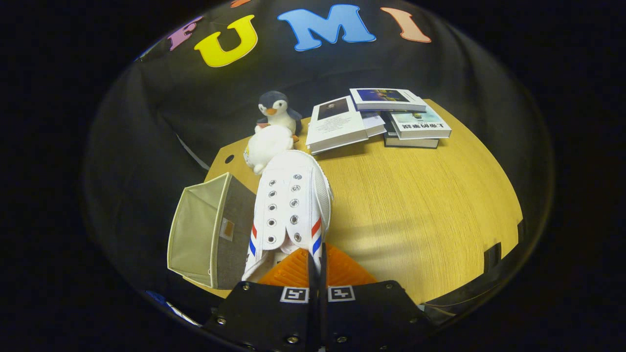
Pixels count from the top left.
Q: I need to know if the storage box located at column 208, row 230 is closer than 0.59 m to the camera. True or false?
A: True
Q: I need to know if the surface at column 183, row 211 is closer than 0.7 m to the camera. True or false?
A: True
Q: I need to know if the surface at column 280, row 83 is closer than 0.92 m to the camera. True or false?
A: True
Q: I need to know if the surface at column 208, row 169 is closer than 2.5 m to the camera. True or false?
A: True
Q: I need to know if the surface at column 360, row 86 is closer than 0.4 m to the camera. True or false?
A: False
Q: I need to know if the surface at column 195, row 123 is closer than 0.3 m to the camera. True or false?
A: False
